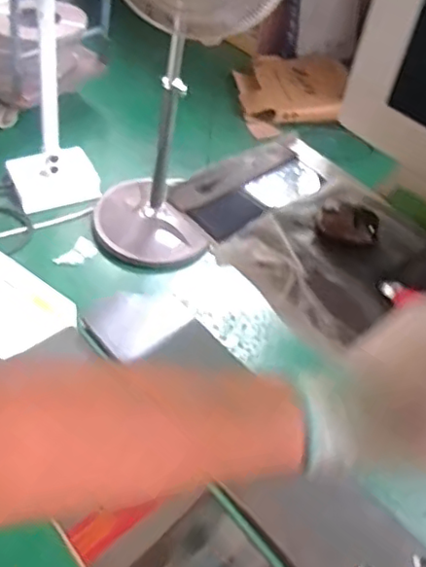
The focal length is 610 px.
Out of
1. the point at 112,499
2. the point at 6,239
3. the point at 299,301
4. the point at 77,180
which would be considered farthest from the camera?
the point at 77,180

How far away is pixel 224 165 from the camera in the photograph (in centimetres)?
71.7

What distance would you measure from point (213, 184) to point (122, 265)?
4.454 ft

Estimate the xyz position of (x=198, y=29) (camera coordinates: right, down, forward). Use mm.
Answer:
(-36, -675, 1558)

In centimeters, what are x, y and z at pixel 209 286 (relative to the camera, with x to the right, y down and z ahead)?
(-1.3, 0.6, 200.1)

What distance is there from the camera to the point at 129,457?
0.352 meters

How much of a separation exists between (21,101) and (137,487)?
6.991 feet

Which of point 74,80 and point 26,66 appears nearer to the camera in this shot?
point 26,66

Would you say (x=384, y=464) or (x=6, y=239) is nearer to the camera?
(x=384, y=464)

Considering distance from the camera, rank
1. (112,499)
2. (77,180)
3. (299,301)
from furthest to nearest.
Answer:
(77,180), (299,301), (112,499)

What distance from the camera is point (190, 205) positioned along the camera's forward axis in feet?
2.137

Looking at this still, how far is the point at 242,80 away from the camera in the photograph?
266.6cm

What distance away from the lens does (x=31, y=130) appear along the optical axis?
2.344 meters

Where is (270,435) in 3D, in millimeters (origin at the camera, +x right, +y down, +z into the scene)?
(34, 90, 382)

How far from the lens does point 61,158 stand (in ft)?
6.974

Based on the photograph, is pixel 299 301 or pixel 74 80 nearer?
pixel 299 301

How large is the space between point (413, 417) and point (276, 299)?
0.693 feet

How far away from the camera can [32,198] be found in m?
2.150

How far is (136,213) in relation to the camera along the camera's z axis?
6.738 ft

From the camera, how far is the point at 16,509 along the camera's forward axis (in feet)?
1.056

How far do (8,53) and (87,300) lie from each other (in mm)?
998

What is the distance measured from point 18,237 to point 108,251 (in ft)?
1.015

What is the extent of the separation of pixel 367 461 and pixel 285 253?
249 mm
